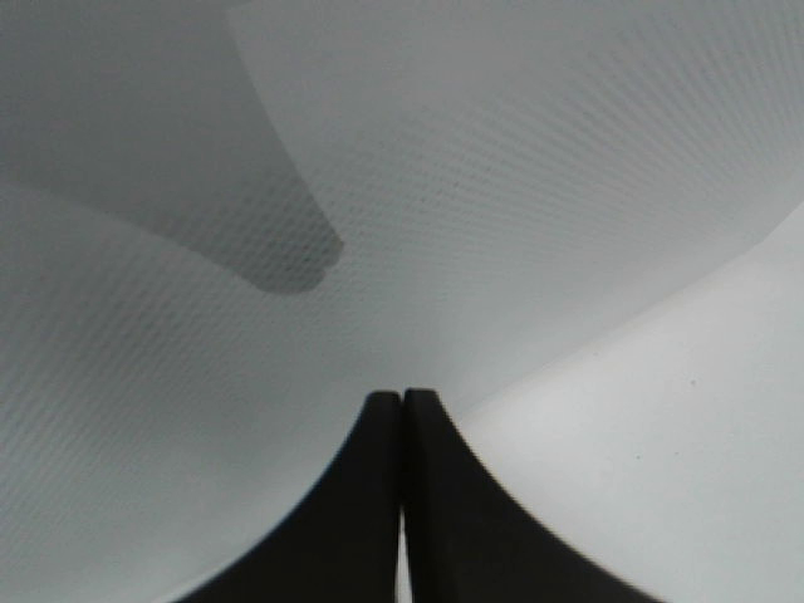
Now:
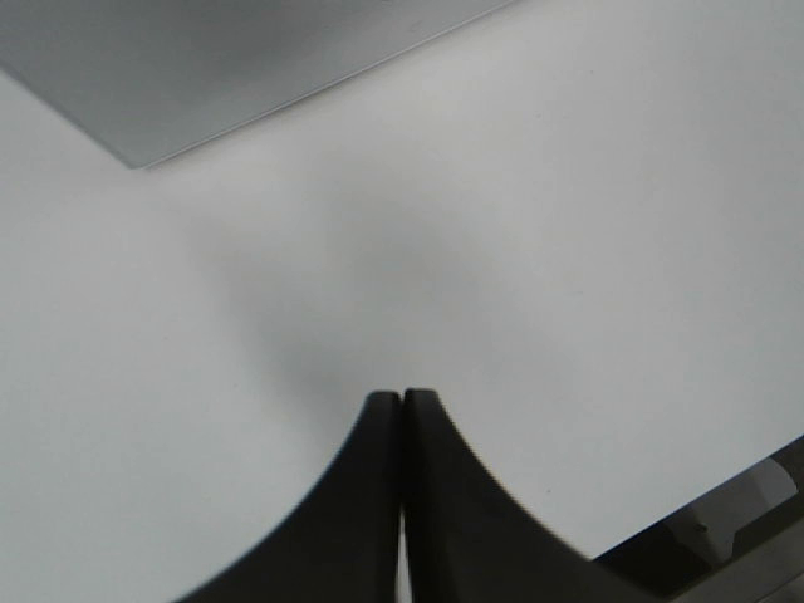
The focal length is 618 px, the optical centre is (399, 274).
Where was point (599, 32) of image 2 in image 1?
[673, 357]
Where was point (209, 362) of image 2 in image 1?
out of view
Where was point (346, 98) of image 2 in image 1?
hidden
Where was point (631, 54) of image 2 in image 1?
[726, 381]
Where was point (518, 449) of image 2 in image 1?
out of view
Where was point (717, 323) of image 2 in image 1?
out of view
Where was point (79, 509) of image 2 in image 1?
out of view
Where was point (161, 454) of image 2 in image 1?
out of view
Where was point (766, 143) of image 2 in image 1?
out of view
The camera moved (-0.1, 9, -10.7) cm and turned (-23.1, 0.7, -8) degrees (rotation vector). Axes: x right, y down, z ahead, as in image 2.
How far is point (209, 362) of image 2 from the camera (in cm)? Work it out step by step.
In image 1: out of view, so can't triangulate
Depth by eye ≈ 35.0 cm
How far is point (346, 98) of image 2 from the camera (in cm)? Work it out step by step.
In image 1: hidden, so can't triangulate
Depth by eye ≈ 37.2 cm
